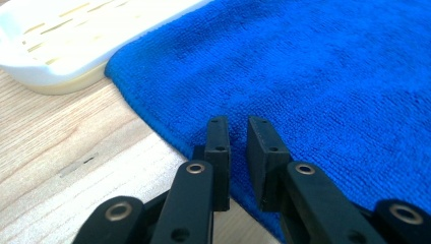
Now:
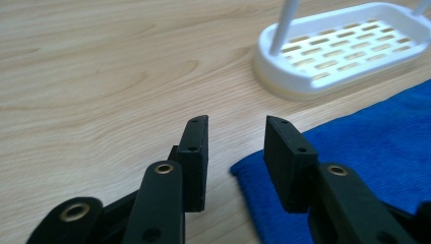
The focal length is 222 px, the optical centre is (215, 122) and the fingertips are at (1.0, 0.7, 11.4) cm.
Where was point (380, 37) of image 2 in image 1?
out of view
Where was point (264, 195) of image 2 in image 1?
out of view
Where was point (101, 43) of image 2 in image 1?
out of view
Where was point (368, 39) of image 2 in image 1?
out of view
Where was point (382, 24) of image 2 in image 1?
out of view
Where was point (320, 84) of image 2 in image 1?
[69, 70]
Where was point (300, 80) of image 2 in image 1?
[34, 72]
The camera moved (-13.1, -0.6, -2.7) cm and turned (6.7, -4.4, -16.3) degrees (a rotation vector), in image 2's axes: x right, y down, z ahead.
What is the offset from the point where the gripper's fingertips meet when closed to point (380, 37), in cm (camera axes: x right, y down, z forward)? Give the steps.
In image 1: out of view, so can't triangulate
Depth by eye ≈ 20.3 cm
Right of the camera ≈ 15.3 cm
Down from the camera ≈ -7.9 cm
Offset = (right, down, depth) - fingertips = (15.3, -7.9, 20.3) - (1.0, 0.7, 11.4) = (14.3, -8.6, 8.9) cm
Between the fingers? no
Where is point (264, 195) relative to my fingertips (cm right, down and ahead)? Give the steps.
In image 1: out of view, so can't triangulate
Depth by eye ≈ 12.3 cm
Right of the camera = (x - centre x) × depth / focal length = (264 - 215) × 12.3 / 222 = 2.7 cm
Down from the camera = (y - centre y) × depth / focal length = (195 - 122) × 12.3 / 222 = 4.0 cm
Offset = (right, down, depth) - fingertips = (2.7, 4.0, 12.3) - (1.0, 0.7, 11.4) = (1.7, 3.3, 0.9) cm
Between the fingers? no
